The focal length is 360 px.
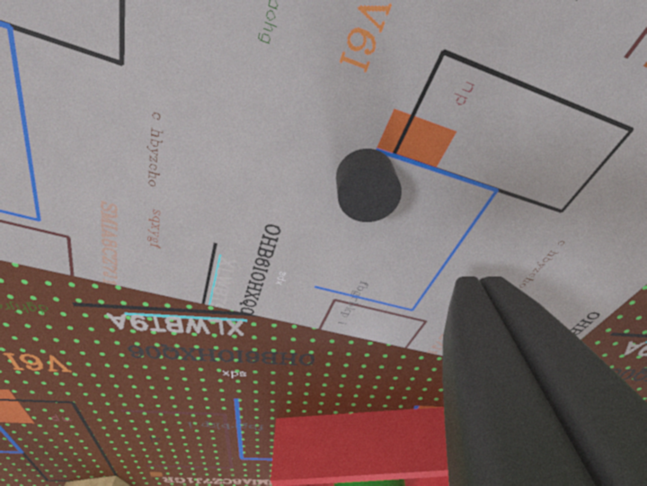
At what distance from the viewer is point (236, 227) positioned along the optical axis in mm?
124

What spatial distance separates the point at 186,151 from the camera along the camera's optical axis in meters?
0.11

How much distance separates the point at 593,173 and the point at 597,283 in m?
0.05

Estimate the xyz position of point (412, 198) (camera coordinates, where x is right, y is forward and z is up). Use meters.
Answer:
(0.030, 0.118, 0.015)

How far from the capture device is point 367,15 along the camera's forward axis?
0.287 ft

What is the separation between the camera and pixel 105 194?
0.380 feet

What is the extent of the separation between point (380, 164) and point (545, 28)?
0.171 ft

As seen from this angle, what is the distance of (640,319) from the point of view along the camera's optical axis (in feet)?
0.56

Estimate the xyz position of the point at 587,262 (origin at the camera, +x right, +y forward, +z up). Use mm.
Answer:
(101, 136, -7)

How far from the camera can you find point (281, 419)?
0.729ft

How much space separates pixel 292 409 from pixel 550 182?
0.18 m

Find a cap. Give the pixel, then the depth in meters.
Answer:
[367, 185], 0.101 meters

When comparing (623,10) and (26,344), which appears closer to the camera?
(623,10)

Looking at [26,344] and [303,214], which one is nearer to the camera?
[303,214]

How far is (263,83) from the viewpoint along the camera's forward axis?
0.316 ft

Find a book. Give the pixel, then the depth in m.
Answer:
(266, 124), 0.103 m

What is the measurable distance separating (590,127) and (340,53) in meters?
0.08

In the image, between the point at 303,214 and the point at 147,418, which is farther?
the point at 147,418

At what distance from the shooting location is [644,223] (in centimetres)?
12.5
